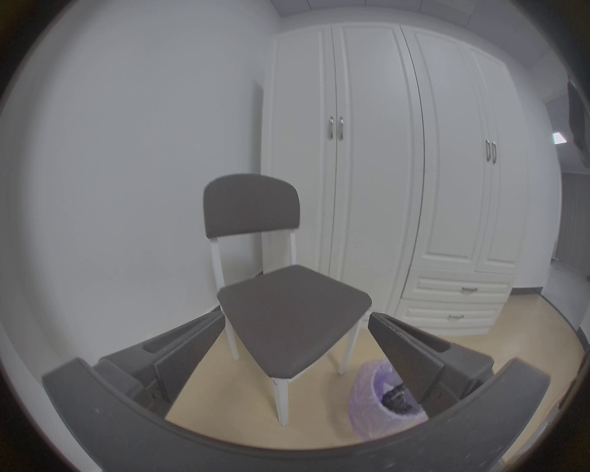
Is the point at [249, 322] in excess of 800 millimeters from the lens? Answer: No.
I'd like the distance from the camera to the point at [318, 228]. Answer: Around 780 millimeters.
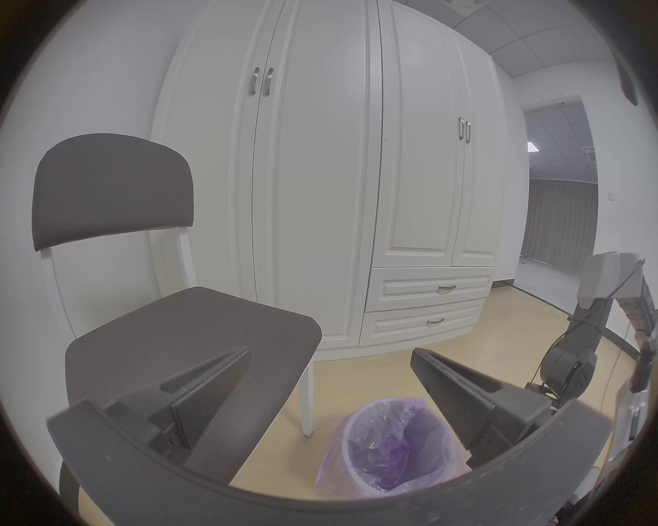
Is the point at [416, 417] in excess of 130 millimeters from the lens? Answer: Yes.
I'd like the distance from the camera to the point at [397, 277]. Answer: Around 652 millimeters.
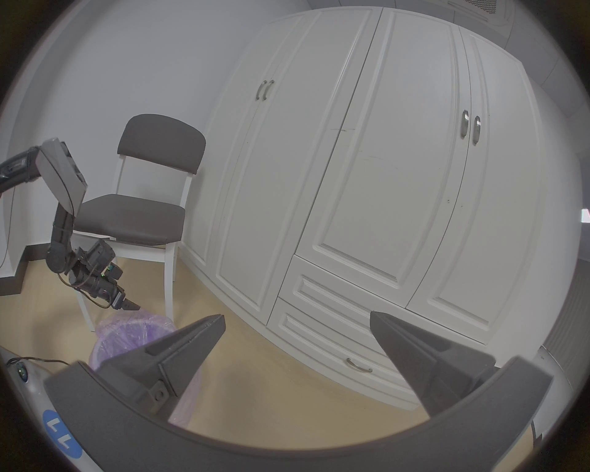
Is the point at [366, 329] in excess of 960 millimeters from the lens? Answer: No.
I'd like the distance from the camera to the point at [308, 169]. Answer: Around 502 millimeters.
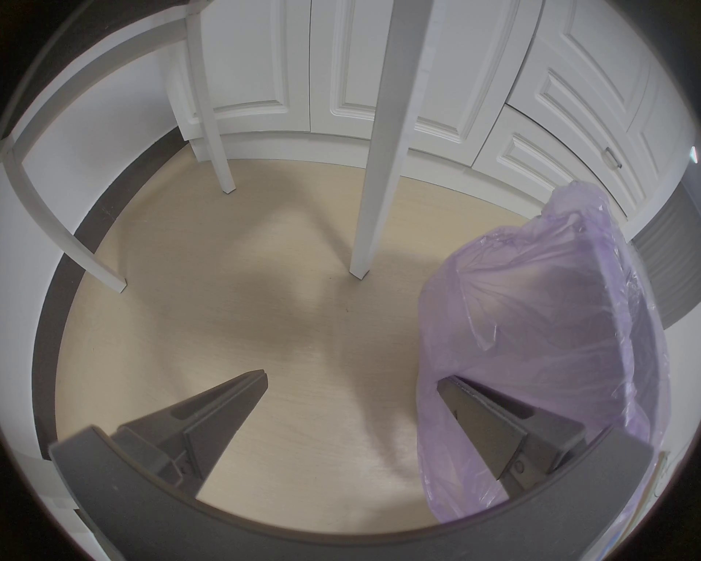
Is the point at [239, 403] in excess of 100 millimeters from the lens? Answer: No.
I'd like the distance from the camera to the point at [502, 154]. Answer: Around 324 millimeters.
